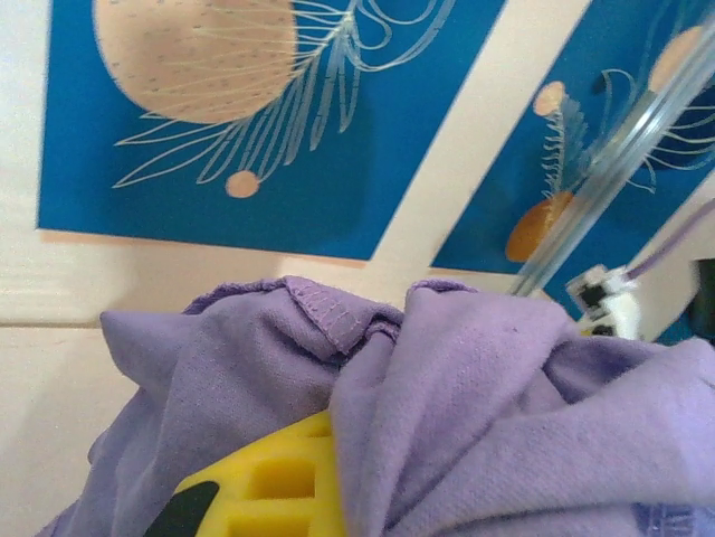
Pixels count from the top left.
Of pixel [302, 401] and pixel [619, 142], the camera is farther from pixel [619, 142].
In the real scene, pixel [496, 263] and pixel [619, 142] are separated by twenty-nine centimetres, point to point.
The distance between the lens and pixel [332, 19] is forty-three centimetres.
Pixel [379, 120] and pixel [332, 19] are thirteen centimetres apart.
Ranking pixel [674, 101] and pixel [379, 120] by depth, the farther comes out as pixel [674, 101].
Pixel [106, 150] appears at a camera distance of forty-one centimetres.
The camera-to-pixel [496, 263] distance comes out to eighty-three centimetres.
